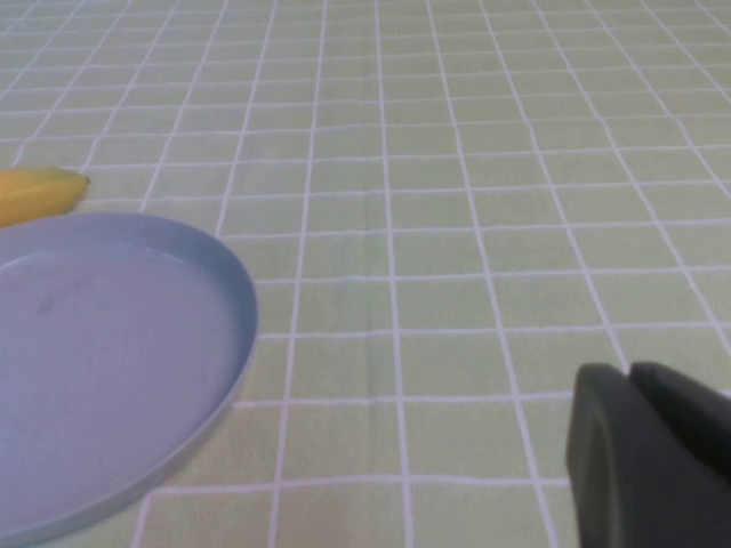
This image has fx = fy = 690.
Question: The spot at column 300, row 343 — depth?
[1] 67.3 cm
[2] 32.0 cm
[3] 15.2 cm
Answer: [2] 32.0 cm

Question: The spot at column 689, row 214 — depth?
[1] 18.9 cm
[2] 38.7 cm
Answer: [2] 38.7 cm

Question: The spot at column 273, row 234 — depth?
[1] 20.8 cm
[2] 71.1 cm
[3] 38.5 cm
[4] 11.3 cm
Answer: [3] 38.5 cm

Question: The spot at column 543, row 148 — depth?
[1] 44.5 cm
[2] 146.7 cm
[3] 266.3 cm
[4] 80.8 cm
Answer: [1] 44.5 cm

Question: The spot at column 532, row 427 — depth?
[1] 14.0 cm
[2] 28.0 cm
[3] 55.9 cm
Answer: [2] 28.0 cm

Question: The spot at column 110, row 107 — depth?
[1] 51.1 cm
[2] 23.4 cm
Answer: [1] 51.1 cm

